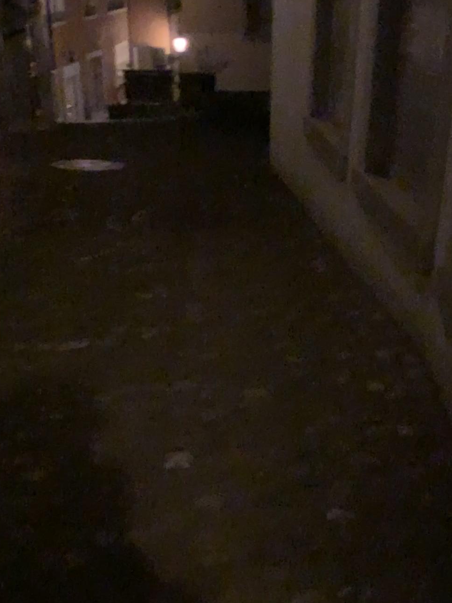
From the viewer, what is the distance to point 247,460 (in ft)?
7.74

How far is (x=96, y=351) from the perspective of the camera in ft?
10.4

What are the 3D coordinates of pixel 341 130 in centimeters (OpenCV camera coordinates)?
(69, -102, 436)

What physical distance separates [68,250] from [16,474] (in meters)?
2.41

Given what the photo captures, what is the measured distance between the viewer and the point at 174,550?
6.46 feet

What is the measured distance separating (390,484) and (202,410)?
0.77 meters

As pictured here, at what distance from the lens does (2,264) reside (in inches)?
166

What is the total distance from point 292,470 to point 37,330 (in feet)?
5.14

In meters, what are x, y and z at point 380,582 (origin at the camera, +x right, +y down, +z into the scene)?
(0.39, 0.71, 1.82)

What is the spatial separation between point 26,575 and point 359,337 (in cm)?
185

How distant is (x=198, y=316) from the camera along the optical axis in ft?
11.7

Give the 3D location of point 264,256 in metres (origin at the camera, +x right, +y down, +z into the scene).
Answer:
(0.24, -0.27, 4.43)

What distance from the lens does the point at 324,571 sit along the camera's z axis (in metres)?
1.86

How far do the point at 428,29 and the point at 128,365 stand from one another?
6.28 feet

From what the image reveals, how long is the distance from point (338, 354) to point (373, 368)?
190 mm

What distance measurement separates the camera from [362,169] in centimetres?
386

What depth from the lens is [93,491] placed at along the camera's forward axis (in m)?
2.22

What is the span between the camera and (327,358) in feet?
10.1
